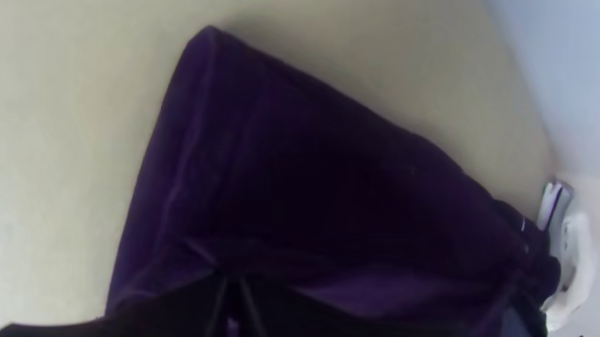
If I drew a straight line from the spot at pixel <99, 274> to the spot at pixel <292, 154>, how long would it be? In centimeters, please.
Straight line: 9.8 cm.

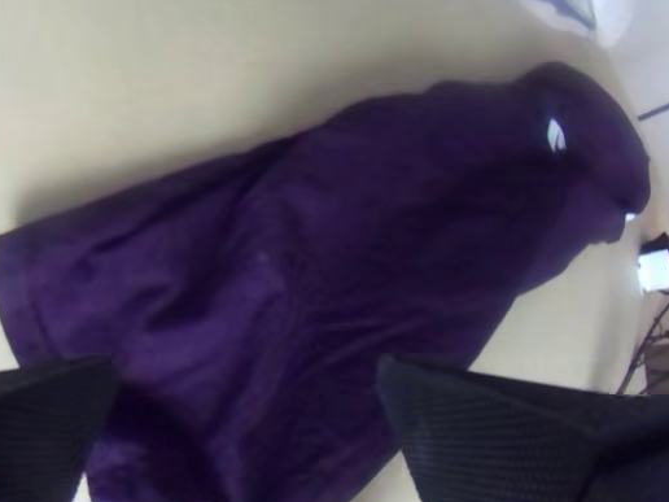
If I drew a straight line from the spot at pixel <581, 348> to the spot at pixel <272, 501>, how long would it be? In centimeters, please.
Straight line: 36.8 cm.

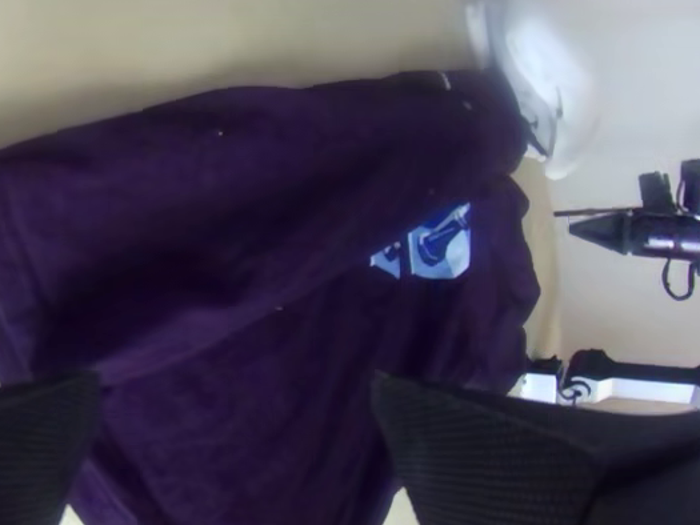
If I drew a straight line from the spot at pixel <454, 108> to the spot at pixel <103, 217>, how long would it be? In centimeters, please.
Straight line: 34.7 cm.

